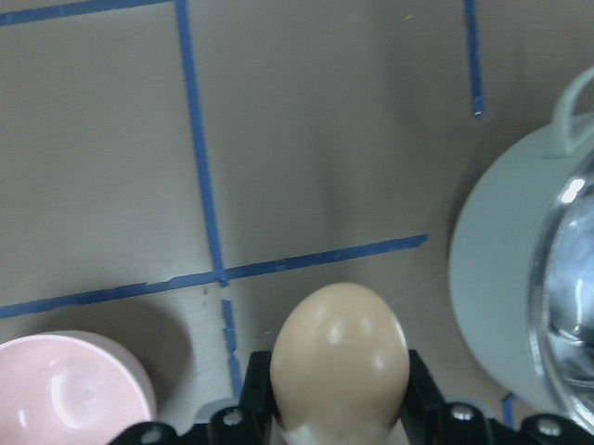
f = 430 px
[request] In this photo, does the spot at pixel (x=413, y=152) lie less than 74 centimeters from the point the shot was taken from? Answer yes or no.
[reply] Yes
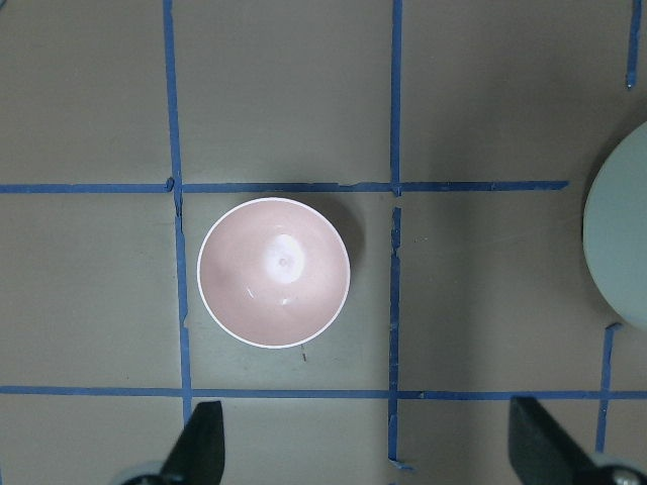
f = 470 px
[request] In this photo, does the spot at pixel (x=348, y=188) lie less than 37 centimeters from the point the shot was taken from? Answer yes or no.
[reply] No
